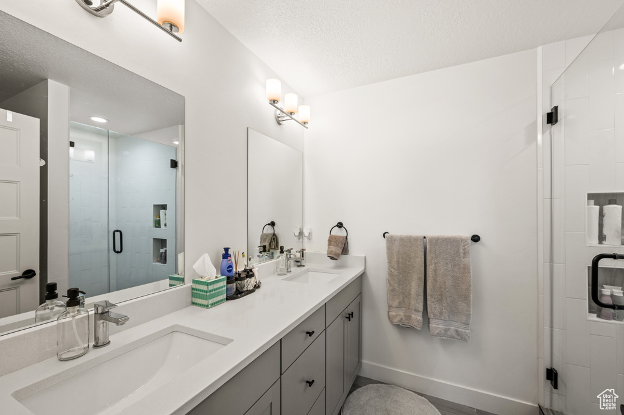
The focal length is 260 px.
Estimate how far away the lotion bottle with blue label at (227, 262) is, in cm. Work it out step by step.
Edges: (227, 247), (227, 276)
Physical size ≈ 16.1 cm
Size in pixels = 276 - 247 = 29 px
Distance = focal length × physical size / size in pixels = 260 × 16.1 / 29 = 144.3 cm
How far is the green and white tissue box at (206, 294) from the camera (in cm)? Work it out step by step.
Edges: (191, 292), (226, 292)
Physical size ≈ 16.7 cm
Size in pixels = 226 - 191 = 35 px
Distance = focal length × physical size / size in pixels = 260 × 16.7 / 35 = 124.1 cm
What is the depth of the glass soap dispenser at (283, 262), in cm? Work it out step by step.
Edges: (282, 245), (282, 275)
Physical size ≈ 21.4 cm
Size in pixels = 275 - 245 = 30 px
Distance = focal length × physical size / size in pixels = 260 × 21.4 / 30 = 185.5 cm
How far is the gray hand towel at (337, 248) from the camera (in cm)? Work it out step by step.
Edges: (337, 235), (337, 260)
Physical size ≈ 20.7 cm
Size in pixels = 260 - 235 = 25 px
Distance = focal length × physical size / size in pixels = 260 × 20.7 / 25 = 215.3 cm
